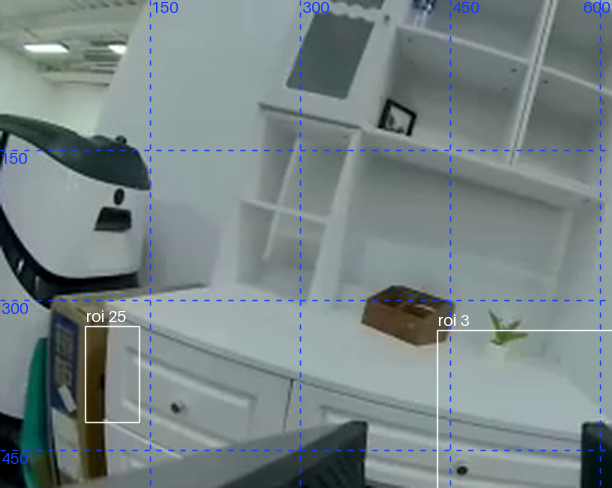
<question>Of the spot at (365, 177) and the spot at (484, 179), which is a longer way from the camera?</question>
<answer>spot at (365, 177)</answer>
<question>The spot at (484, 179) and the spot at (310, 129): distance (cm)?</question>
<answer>52.7</answer>
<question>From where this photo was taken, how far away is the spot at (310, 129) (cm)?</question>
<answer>103.3</answer>
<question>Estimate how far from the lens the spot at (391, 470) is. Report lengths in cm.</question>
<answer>53.4</answer>
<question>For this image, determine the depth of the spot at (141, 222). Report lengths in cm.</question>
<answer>137.9</answer>
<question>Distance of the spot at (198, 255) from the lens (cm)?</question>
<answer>147.2</answer>
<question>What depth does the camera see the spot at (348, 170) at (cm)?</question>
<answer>94.1</answer>
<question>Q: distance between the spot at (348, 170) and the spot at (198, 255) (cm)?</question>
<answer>77.4</answer>
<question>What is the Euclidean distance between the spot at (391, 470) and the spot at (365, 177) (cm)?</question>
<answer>83.1</answer>
